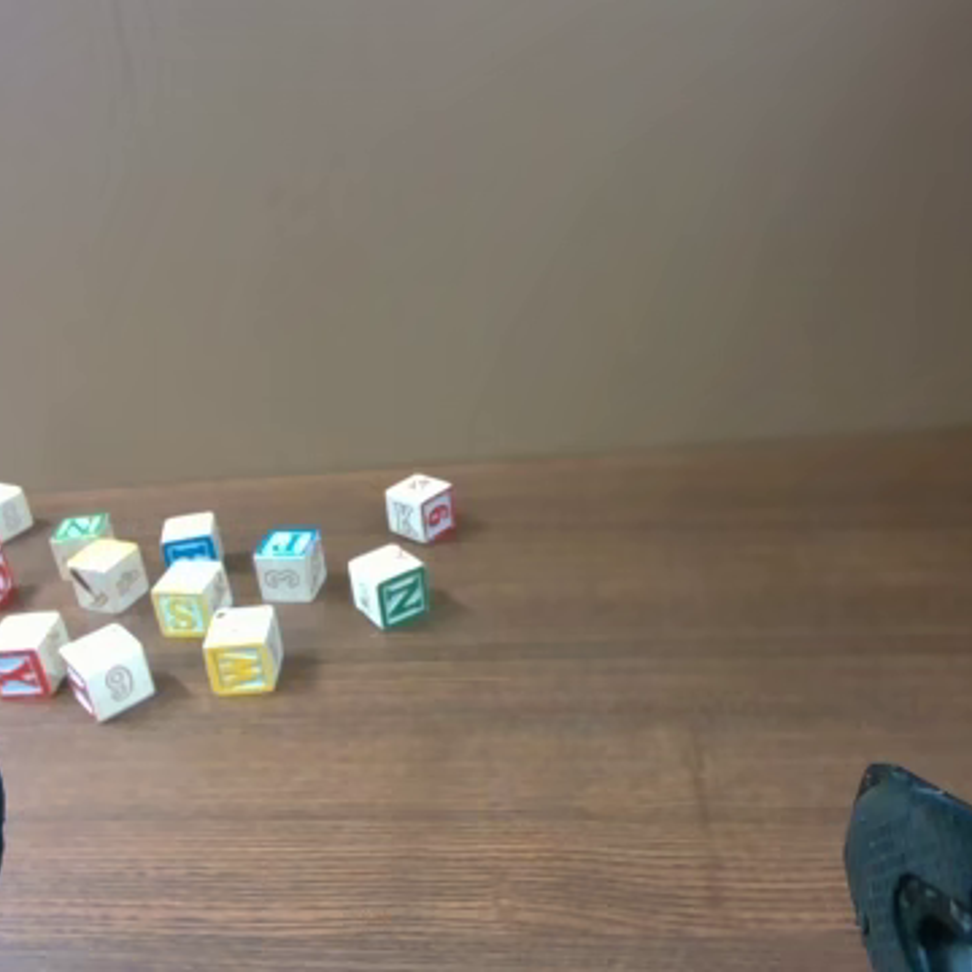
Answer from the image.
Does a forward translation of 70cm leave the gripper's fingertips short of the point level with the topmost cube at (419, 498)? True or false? False.
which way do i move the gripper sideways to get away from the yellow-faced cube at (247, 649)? Right.
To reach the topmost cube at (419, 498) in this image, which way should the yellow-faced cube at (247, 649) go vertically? Up.
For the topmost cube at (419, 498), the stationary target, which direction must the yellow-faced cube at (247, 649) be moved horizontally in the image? Right.
